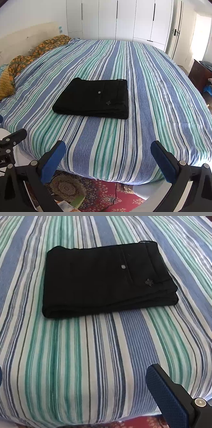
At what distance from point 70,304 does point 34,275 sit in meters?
0.169

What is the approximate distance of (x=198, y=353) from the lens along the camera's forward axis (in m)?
0.315

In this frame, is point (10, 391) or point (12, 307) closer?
point (10, 391)

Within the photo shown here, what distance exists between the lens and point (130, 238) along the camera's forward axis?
22.08 inches

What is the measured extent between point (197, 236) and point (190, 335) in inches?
21.22

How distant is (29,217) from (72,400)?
2.523ft

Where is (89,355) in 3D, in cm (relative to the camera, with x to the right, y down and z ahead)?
(-2.9, 6.1, 31.2)

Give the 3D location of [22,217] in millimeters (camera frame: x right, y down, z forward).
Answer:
(-366, -483, 640)

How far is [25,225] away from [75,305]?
505 millimetres

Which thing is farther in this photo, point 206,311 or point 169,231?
point 169,231

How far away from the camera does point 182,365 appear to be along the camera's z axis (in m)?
0.303

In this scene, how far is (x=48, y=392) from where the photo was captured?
268 millimetres

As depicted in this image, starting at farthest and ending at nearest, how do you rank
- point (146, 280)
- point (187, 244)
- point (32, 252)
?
point (187, 244) → point (32, 252) → point (146, 280)

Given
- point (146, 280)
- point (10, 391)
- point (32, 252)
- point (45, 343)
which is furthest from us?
point (32, 252)

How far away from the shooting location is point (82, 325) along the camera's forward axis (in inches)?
13.90

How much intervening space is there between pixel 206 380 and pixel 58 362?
302mm

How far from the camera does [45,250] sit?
497 millimetres

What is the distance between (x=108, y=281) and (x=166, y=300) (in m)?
0.146

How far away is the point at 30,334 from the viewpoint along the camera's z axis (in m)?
0.326

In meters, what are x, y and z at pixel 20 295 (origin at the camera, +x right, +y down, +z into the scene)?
(-0.205, -0.064, 0.386)

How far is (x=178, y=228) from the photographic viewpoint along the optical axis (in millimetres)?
654

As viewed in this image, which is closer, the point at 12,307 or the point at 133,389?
the point at 133,389

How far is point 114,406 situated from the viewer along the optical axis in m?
0.282
